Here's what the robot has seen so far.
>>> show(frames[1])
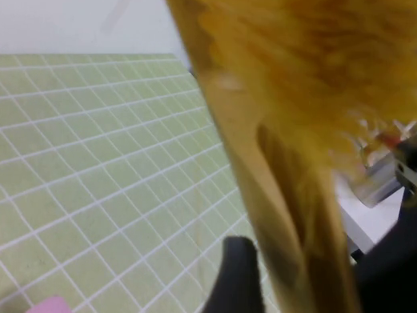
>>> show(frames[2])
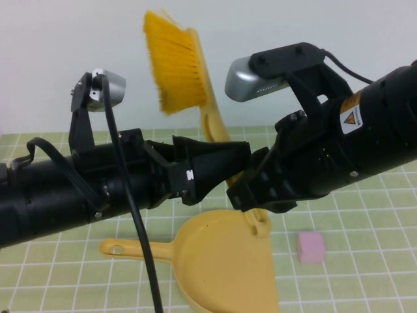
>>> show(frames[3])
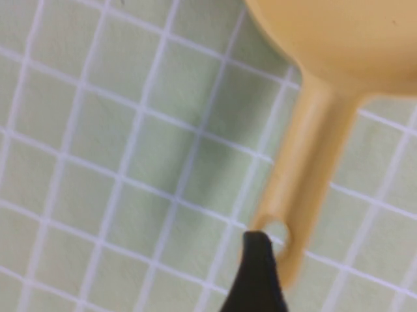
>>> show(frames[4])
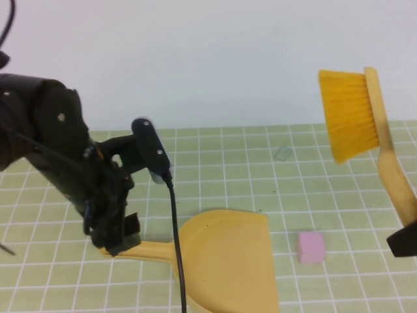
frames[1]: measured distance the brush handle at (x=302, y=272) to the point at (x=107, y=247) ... 41.2 cm.
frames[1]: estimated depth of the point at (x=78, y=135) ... 58.4 cm.
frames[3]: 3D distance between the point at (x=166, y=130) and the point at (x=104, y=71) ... 5.4 cm.
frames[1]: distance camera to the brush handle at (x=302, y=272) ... 10.8 cm.
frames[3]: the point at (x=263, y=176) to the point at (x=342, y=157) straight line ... 5.1 cm.
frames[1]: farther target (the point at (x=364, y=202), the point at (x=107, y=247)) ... The point at (x=364, y=202).
